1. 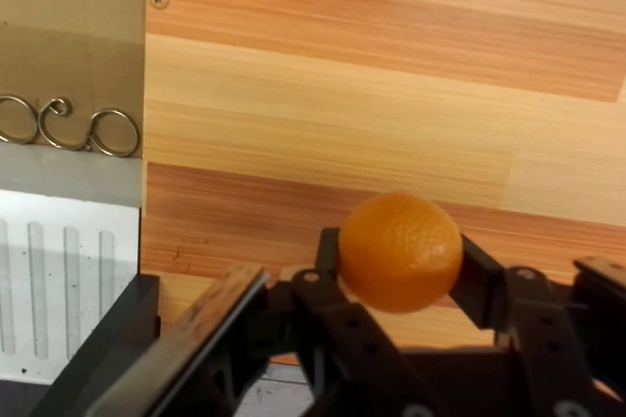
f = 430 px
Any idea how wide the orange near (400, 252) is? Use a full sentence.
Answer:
A grasp on the orange near (400, 252) requires a jaw opening of about 4.1 cm.
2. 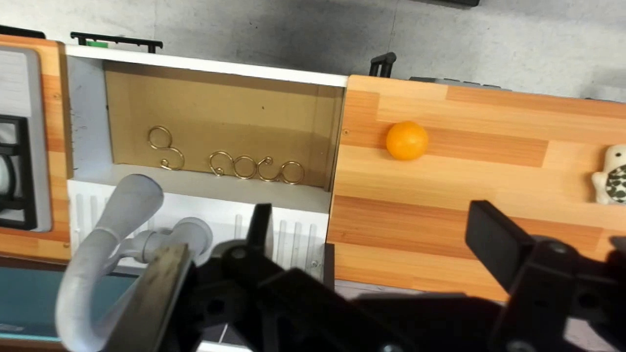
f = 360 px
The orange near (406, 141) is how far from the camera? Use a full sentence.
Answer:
Seen from the camera, the orange near (406, 141) lies at a depth of 41.1 cm.
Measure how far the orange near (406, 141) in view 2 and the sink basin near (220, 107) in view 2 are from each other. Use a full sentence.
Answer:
Taking depth into account, the orange near (406, 141) in view 2 and the sink basin near (220, 107) in view 2 are 26.3 cm apart.
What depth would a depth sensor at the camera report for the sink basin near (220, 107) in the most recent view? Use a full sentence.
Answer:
The camera sees the sink basin near (220, 107) in the most recent view at a depth of 50.5 cm.
